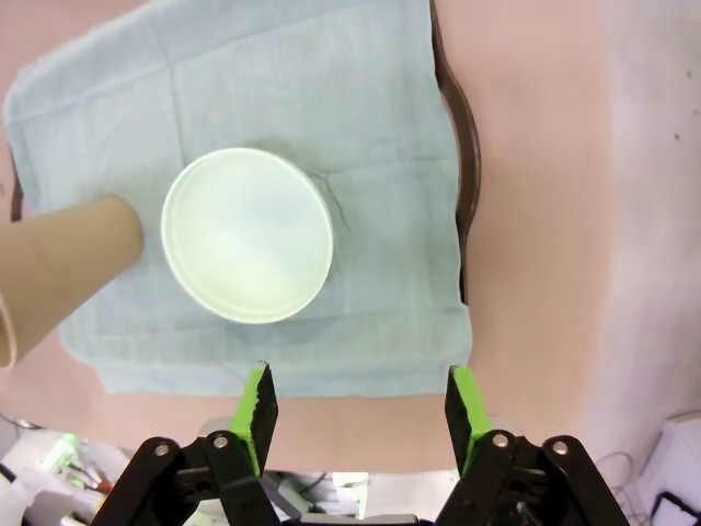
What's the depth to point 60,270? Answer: Its depth is about 21.0 cm.
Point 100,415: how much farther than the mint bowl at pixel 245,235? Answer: About 18.6 cm further away.
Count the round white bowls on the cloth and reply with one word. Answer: One
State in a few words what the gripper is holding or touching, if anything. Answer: Nothing, it's empty
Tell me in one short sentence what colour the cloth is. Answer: The cloth is light blue.
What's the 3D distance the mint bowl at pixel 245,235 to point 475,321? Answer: Approximately 18.3 cm.
